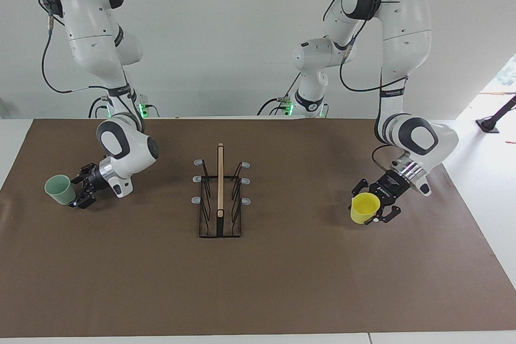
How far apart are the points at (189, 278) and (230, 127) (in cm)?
62.3
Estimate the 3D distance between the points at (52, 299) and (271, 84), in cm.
161.0
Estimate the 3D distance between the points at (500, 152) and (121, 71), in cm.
143.3
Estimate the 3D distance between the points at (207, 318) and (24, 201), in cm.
70.8
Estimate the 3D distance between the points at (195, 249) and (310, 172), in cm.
50.3
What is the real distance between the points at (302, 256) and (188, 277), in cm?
34.7
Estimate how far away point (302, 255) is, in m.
0.914
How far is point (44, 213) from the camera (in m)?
0.978
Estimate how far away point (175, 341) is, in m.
0.774
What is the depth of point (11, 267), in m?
0.876
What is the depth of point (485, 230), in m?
0.977
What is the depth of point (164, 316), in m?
0.808
